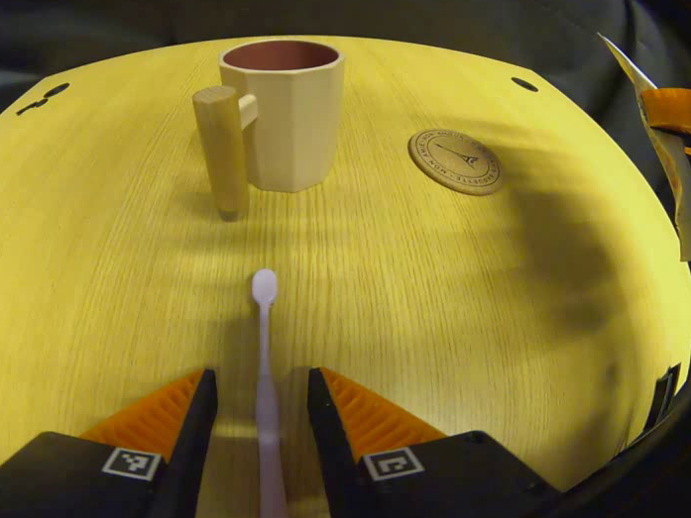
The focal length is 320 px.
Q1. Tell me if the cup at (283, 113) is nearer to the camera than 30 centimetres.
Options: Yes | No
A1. Yes

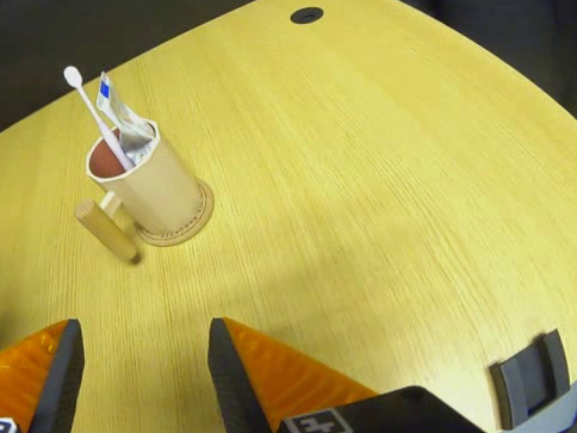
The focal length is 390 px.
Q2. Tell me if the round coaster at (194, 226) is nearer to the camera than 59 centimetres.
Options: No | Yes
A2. Yes

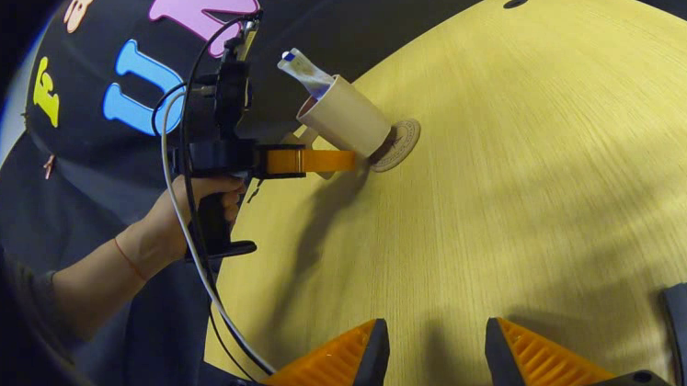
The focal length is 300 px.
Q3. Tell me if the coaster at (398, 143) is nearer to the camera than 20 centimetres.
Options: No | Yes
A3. No

